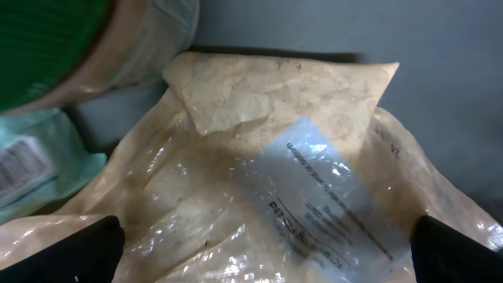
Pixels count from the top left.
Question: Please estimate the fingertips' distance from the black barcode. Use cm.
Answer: 8.2 cm

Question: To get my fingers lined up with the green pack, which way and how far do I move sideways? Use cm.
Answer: 7.1 cm to the left

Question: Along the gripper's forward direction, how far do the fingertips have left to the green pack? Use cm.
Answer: 0.5 cm

